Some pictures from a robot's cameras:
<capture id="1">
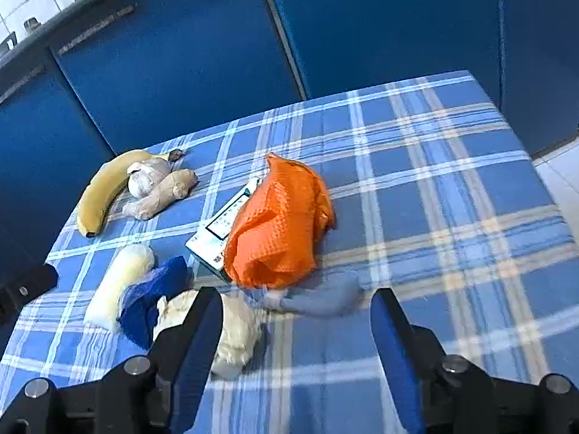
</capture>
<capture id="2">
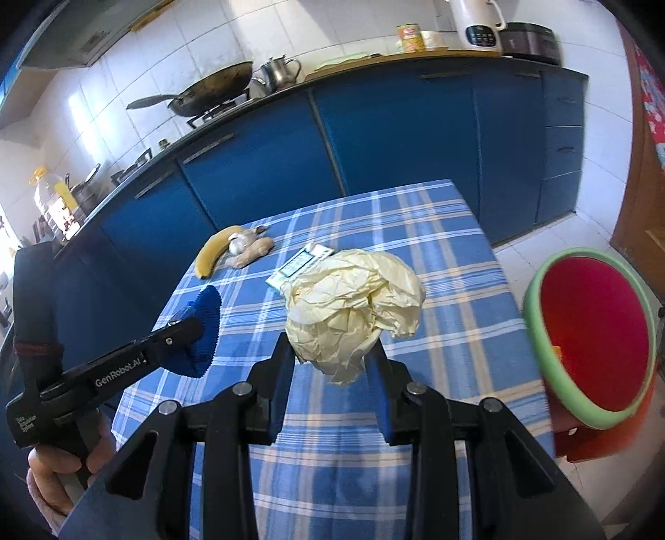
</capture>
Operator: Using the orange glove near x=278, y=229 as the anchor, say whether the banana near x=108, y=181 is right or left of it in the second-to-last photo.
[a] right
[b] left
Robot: [b] left
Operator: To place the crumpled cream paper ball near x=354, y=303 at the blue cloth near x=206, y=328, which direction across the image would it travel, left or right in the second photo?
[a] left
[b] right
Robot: [a] left
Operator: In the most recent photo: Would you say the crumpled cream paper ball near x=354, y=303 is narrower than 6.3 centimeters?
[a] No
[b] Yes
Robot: [b] Yes
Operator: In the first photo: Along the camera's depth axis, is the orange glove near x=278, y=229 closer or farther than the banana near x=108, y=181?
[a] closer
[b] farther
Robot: [a] closer
